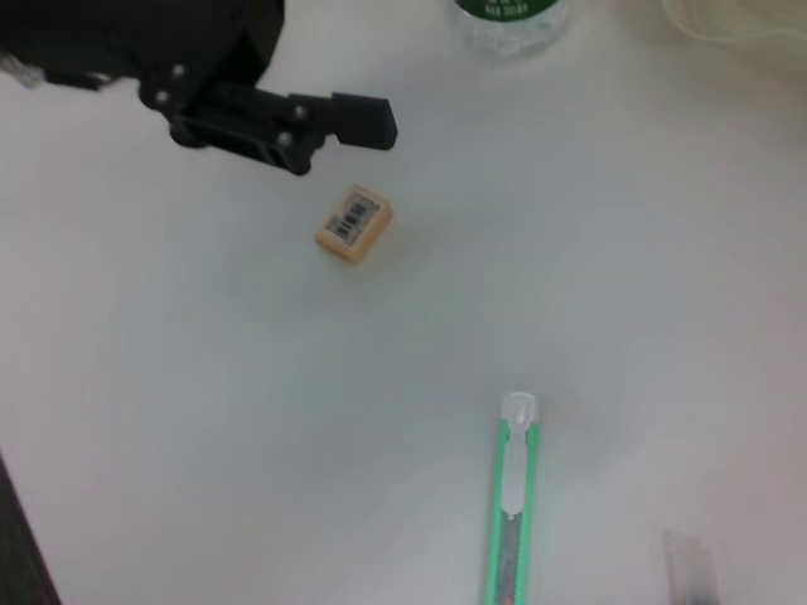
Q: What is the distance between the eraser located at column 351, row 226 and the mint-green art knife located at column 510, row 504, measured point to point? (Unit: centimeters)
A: roughly 14cm
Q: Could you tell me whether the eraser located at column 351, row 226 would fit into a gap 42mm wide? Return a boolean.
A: true
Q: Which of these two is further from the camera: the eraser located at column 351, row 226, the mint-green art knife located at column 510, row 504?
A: the eraser
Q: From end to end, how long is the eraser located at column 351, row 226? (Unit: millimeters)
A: roughly 34mm
